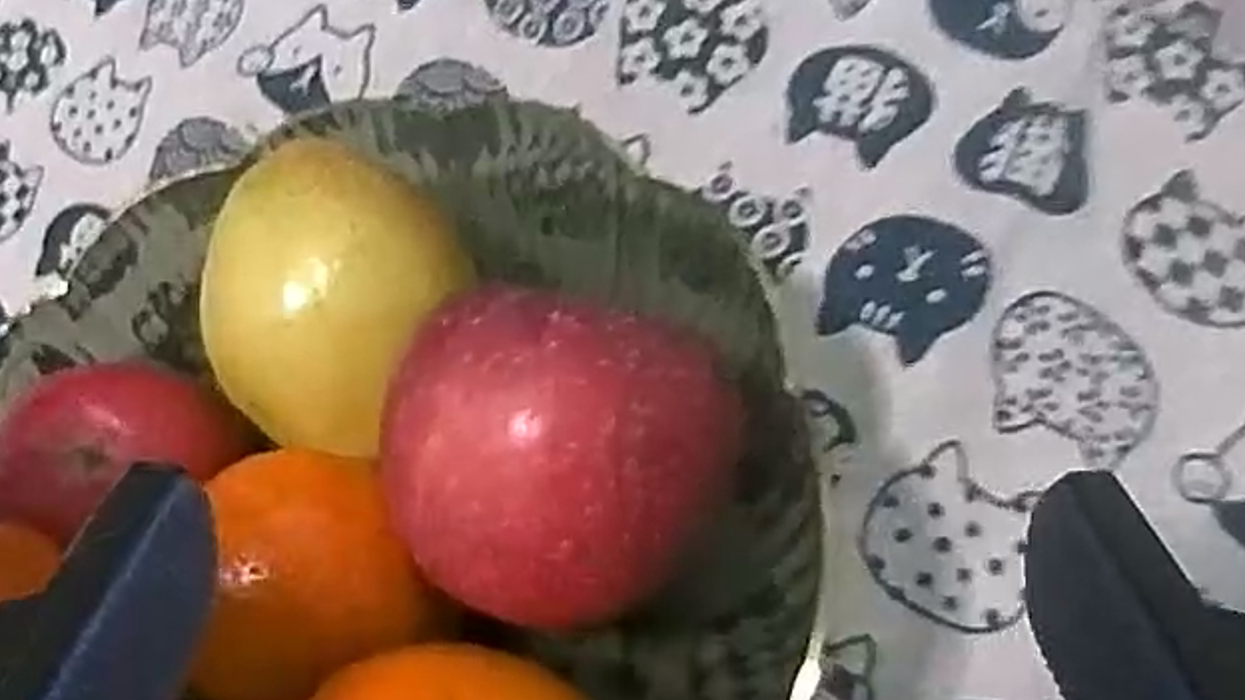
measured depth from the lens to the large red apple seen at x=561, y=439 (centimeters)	19.9
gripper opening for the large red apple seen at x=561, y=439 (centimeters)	6.1
